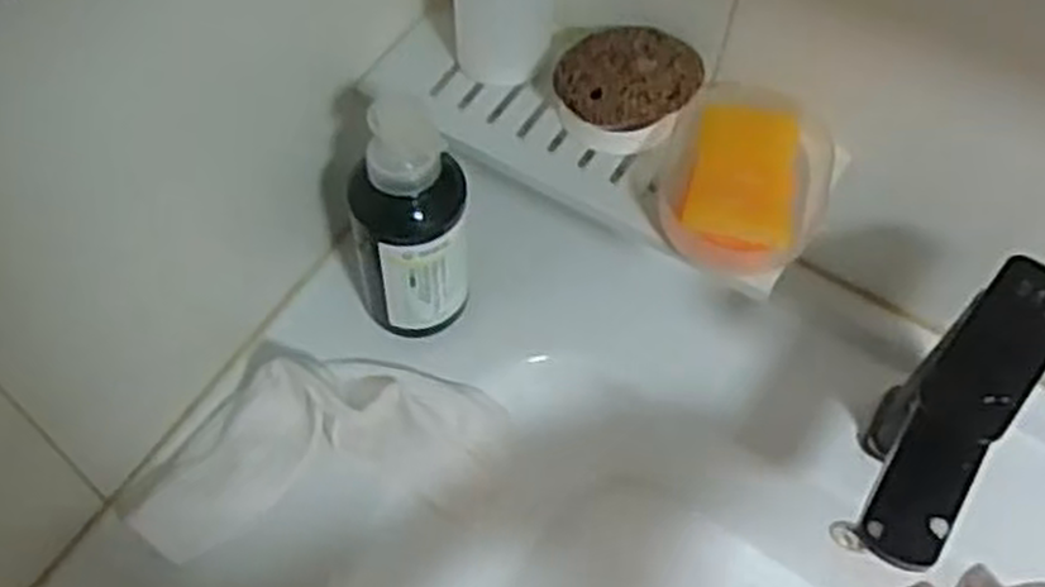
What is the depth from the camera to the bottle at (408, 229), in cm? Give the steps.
Opposite edges: (406, 97), (406, 336)
Real size across the view: about 14.7 cm
Size in the image = 336 - 97 = 239 px
Focal length: about 1010 px
Distance from the camera = focal length * real size / size in the image = 1010 * 14.7 / 239 = 62.1 cm
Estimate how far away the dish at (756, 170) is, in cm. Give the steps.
Opposite edges: (745, 88), (745, 278)
Real size across the view: about 10.8 cm
Size in the image = 278 - 88 = 190 px
Distance from the camera = focal length * real size / size in the image = 1010 * 10.8 / 190 = 57.4 cm
